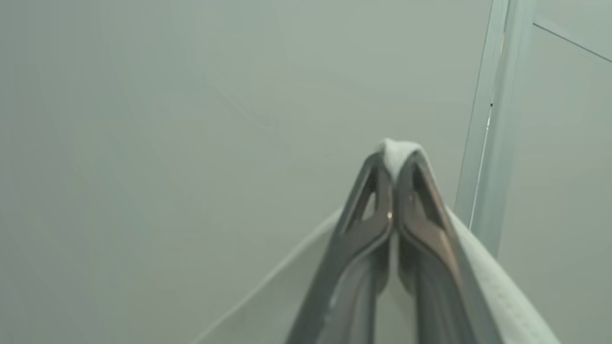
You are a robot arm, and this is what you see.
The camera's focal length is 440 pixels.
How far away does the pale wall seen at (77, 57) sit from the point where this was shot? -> About 42.6 centimeters.
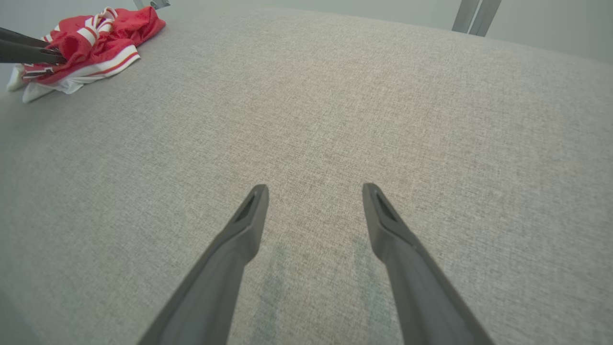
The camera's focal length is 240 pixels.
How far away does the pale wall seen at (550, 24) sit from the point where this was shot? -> About 44.2 centimeters.
